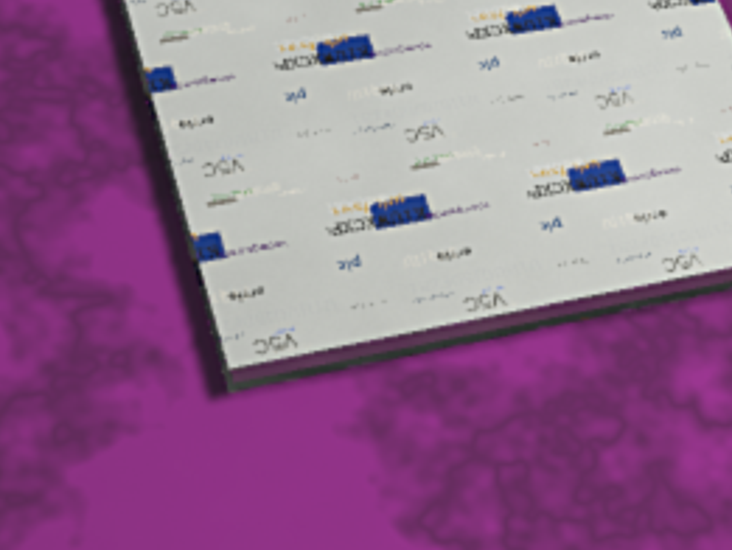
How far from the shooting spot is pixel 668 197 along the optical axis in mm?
460

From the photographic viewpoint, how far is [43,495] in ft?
1.367

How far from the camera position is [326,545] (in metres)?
0.414

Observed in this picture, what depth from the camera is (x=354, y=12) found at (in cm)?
48.6
